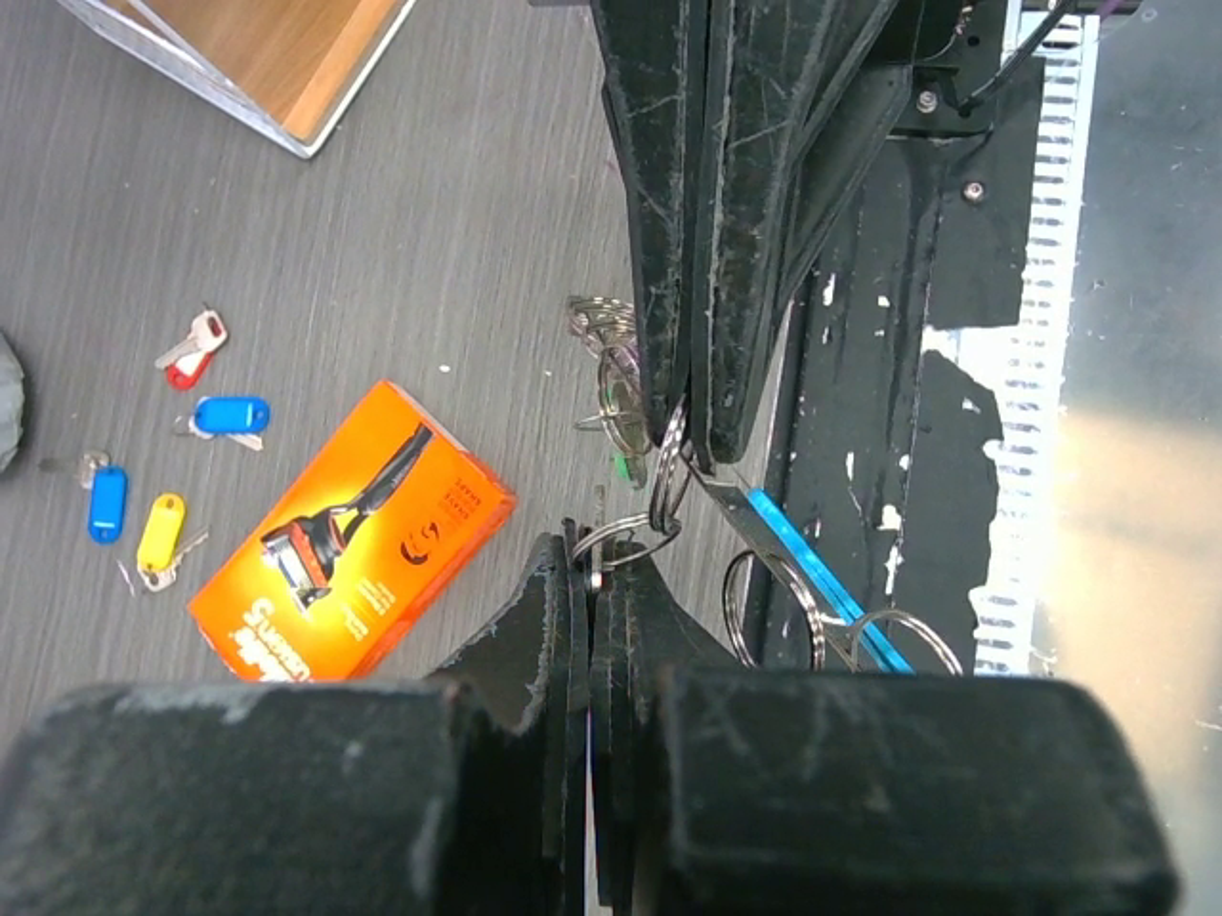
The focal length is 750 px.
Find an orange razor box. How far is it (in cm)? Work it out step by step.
Pixel: (392, 506)
Edge pixels: (281, 498), (417, 618)
Apparent size = sqrt((417 - 281)^2 + (618 - 498)^2) = 181 px
Actual size ≈ 10.3 cm
Distance from the camera = focal length * actual size / apparent size = 750 * 10.3 / 181 = 42.7 cm
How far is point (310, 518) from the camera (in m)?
0.417
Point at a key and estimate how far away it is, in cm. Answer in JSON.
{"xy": [205, 338], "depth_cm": 45.9}
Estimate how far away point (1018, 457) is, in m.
0.375
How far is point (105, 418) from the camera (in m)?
0.470
